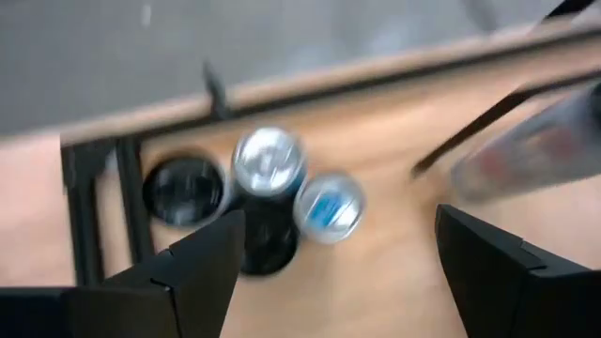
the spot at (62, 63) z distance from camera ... 1.308 metres
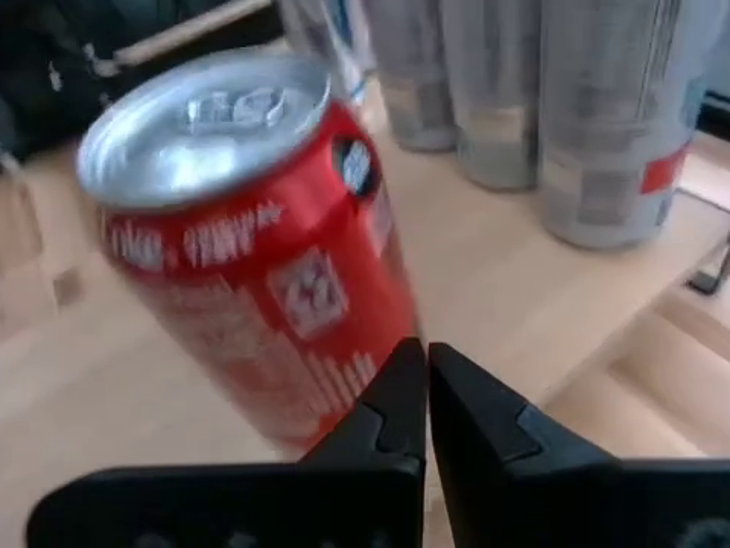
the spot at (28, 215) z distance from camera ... 0.431 metres
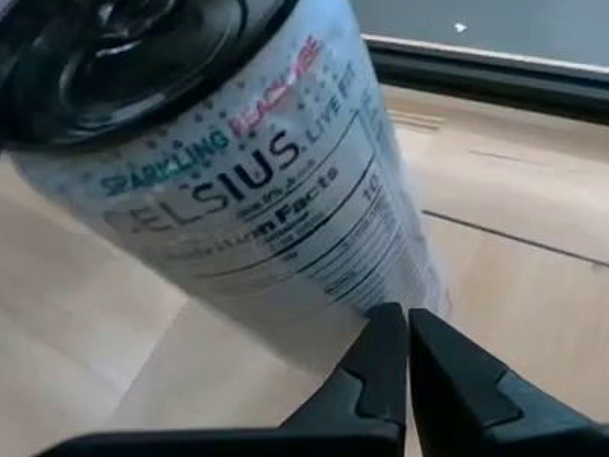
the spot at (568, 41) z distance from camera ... 1.386 metres
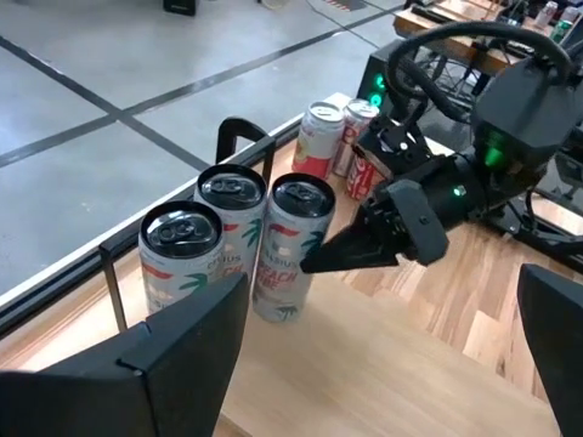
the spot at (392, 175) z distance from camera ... 0.323 metres
